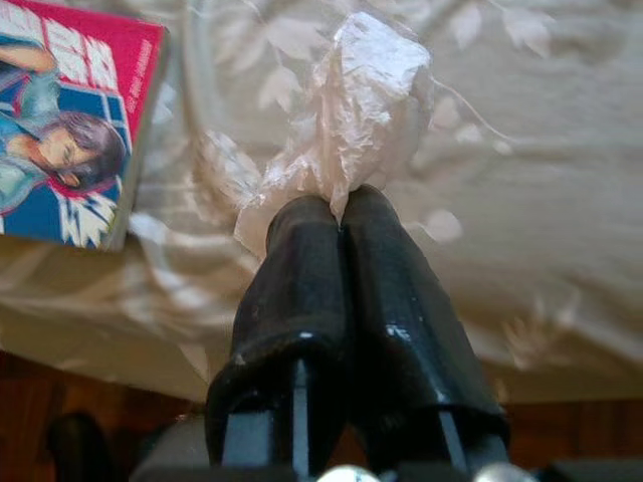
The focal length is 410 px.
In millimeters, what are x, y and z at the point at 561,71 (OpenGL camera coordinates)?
(172, 119, -286)

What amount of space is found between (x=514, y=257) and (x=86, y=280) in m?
0.291

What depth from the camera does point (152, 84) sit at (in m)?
0.254

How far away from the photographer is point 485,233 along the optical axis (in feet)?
0.898

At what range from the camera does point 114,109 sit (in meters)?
0.248

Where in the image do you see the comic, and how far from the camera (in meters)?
[71, 131], 0.245 meters

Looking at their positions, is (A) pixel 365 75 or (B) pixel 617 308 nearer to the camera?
(A) pixel 365 75

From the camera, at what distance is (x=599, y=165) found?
280 mm

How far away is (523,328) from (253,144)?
0.753 feet

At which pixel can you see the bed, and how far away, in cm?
(522, 152), 27.9 cm

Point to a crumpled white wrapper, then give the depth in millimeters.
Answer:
(351, 110), 84 millimeters

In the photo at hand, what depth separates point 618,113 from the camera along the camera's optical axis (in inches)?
11.18

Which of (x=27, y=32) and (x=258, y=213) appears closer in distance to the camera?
(x=258, y=213)

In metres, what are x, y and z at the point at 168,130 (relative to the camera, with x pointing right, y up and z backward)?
(-0.098, 0.069, -0.257)

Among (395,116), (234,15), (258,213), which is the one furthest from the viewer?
(234,15)

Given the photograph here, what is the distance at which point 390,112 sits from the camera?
0.084 meters

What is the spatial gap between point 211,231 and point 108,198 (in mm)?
64

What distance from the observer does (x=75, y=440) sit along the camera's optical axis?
80.8 cm

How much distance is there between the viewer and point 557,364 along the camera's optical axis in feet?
0.941

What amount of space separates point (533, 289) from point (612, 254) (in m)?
0.058
